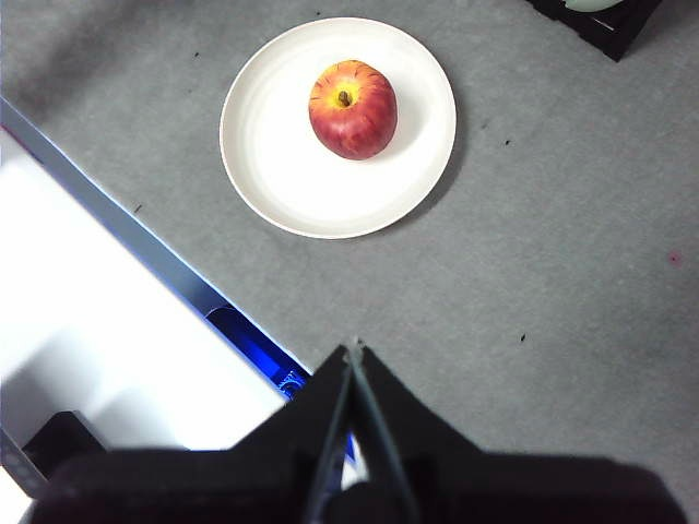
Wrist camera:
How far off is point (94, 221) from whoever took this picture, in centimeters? 44.0 centimeters.
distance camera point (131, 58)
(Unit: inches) I'd estimate 18.8 inches.
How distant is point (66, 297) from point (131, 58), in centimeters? 23.5 centimeters
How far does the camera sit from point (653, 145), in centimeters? About 40.6 centimeters.
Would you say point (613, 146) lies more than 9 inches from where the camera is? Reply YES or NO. YES.
